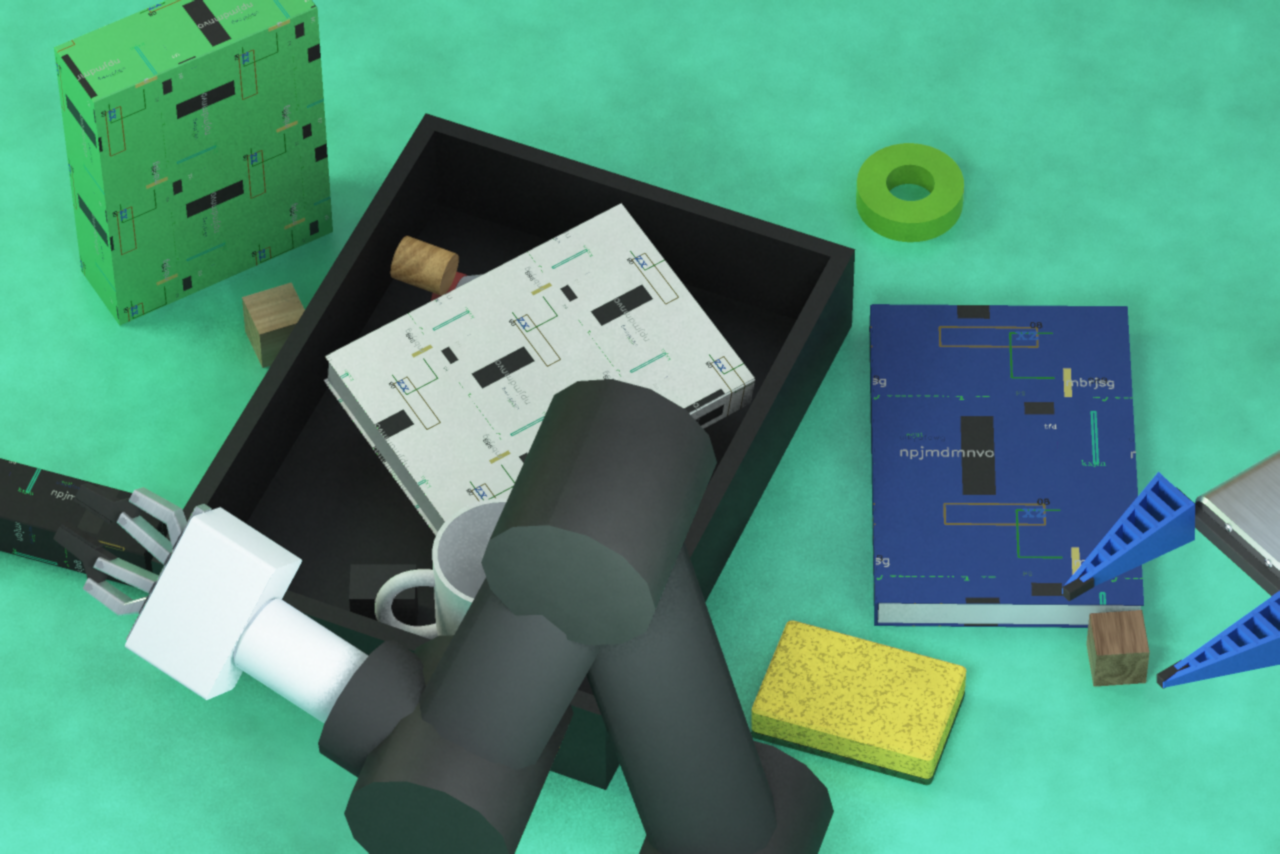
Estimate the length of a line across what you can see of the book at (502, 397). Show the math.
Physical size ≈ 22.5 cm
Endpoints: (382, 460), (694, 299)
Size in the image = √((694 - 382)² + (460 - 299)²) = 351 px
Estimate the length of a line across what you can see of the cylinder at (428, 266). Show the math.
Physical size ≈ 4.0 cm
Endpoints: (395, 255), (454, 276)
Size in the image = √((454 - 395)² + (276 - 255)²) = 63 px
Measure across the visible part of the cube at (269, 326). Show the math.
Physical size ≈ 3.6 cm
Endpoints: (247, 334), (300, 316)
Size in the image = √((300 - 247)² + (334 - 316)²) = 56 px
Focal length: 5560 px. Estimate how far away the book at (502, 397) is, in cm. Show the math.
Distance from the camera = focal length × physical size / size in the image = 5560 × 22.5 / 351 = 356.4 cm
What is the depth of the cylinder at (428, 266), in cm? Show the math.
Distance from the camera = focal length × physical size / size in the image = 5560 × 4.0 / 63 = 353.0 cm
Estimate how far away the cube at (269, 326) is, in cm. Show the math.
Distance from the camera = focal length × physical size / size in the image = 5560 × 3.6 / 56 = 357.4 cm
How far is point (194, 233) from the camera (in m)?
3.563
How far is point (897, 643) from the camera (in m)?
3.424
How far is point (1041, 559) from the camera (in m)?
3.435
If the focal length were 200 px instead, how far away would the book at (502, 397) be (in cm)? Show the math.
Distance from the camera = focal length × physical size / size in the image = 200 × 22.5 / 351 = 12.8 cm
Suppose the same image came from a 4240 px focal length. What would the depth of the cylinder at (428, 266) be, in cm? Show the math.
Distance from the camera = focal length × physical size / size in the image = 4240 × 4.0 / 63 = 269.2 cm
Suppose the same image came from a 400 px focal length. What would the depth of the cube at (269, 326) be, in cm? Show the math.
Distance from the camera = focal length × physical size / size in the image = 400 × 3.6 / 56 = 25.7 cm
